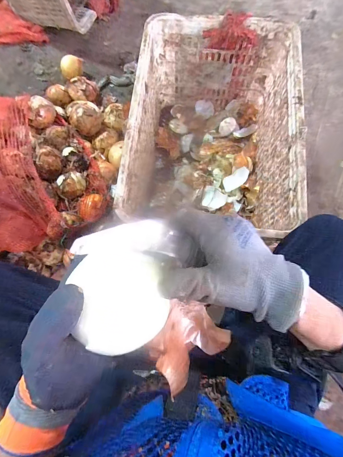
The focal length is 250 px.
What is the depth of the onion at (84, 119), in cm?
73.1
